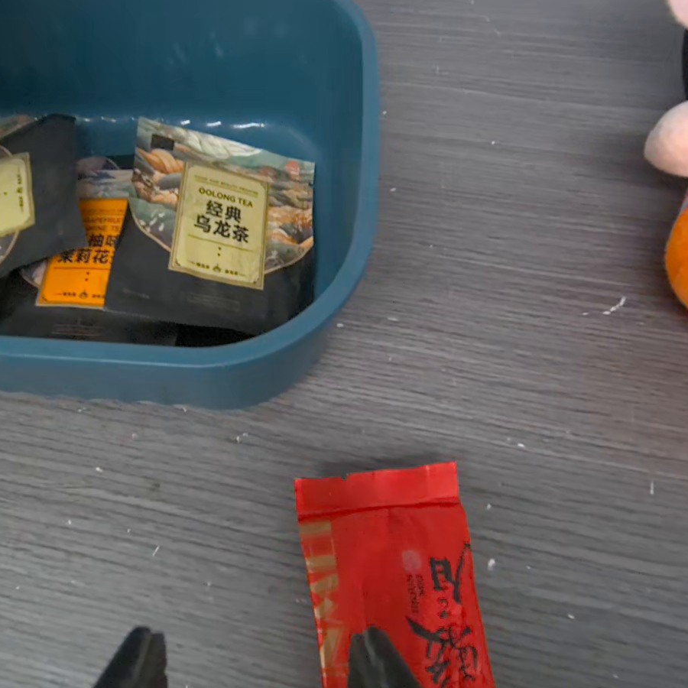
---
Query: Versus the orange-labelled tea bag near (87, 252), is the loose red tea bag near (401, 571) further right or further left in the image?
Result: right
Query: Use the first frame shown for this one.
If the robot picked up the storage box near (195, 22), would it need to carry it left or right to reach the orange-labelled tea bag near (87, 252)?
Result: left
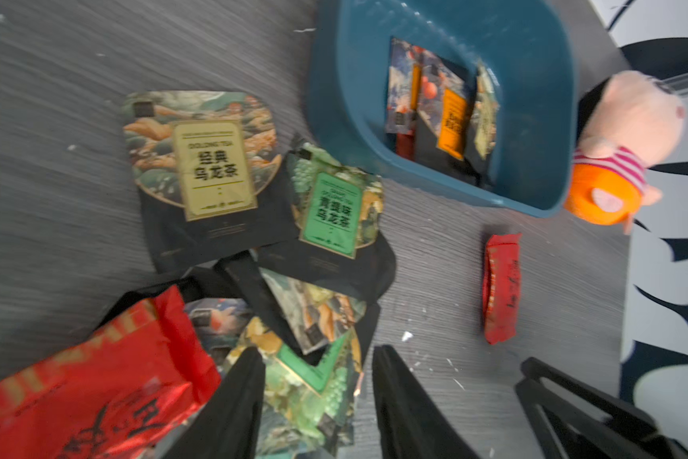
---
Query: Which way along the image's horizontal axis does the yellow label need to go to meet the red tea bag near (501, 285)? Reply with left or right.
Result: right
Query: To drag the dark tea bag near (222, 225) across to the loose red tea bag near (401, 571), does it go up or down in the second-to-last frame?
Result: down
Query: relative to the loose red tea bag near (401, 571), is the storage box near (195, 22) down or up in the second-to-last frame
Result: up
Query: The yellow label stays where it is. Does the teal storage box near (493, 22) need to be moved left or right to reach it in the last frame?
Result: left
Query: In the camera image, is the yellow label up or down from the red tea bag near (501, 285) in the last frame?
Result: up
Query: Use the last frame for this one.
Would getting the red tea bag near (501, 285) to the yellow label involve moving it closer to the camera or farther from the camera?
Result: closer
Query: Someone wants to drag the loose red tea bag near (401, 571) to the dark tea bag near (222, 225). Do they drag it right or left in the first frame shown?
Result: left
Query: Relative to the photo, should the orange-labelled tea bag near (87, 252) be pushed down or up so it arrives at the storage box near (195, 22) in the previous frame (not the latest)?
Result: up
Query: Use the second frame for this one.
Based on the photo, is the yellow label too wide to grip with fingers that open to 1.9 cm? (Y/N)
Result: Y
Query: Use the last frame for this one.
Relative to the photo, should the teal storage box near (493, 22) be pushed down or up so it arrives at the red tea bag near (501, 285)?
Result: down
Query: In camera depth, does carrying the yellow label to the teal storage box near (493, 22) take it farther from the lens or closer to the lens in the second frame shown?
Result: farther
